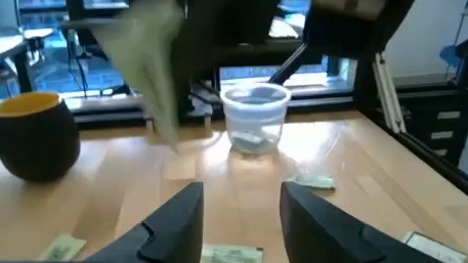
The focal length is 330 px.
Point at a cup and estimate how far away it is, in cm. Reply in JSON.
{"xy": [37, 140], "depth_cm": 42.2}
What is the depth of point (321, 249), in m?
0.07
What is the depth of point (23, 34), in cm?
211.1
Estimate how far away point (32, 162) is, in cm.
42.9
